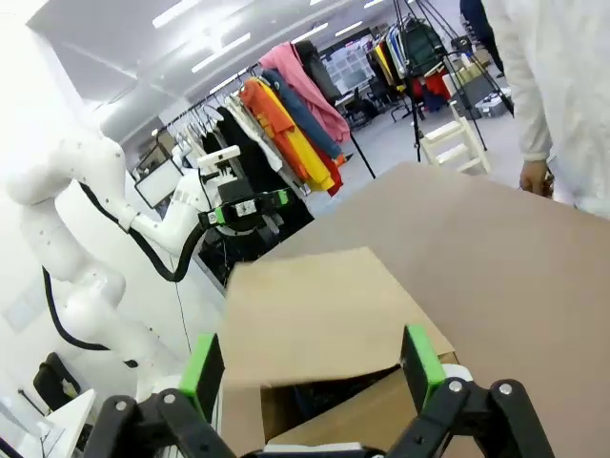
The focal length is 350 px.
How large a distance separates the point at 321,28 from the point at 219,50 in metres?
2.477

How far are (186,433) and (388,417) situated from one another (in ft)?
0.741

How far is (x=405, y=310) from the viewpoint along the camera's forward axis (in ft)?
1.047

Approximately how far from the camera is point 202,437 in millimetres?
77

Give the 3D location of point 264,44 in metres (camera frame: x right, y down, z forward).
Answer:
(-0.756, -3.485, 5.621)

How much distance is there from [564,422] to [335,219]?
0.704 metres

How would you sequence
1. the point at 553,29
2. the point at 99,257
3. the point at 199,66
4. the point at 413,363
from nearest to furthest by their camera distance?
the point at 413,363 → the point at 553,29 → the point at 99,257 → the point at 199,66

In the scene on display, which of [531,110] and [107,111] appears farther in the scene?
[107,111]

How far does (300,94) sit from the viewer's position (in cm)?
185.3

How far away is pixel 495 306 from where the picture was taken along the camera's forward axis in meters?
0.349

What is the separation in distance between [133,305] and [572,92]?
6.673 ft

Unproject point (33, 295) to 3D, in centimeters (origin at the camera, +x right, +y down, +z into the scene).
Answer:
(-173.3, 37.8, 169.4)

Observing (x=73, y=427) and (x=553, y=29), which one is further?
(x=73, y=427)

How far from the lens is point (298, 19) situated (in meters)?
5.322

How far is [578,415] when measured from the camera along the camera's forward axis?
0.189m

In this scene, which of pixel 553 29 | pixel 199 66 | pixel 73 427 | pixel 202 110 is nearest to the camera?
pixel 553 29

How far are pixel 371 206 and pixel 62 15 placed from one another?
2302 mm

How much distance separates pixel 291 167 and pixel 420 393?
6.100ft

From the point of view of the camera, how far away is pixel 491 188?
1.792 feet

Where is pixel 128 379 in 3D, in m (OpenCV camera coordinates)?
(-1.139, 0.918, 1.884)

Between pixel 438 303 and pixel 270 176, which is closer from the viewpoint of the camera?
pixel 438 303

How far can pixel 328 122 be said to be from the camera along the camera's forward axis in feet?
6.318

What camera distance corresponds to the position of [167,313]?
6.015 ft
